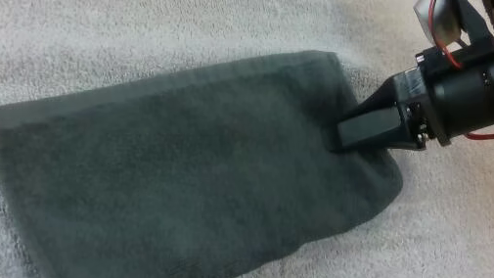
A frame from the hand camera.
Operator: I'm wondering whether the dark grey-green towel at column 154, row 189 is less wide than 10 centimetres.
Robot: No.
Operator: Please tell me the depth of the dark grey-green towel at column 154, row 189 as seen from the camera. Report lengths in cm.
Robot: About 37.5 centimetres.
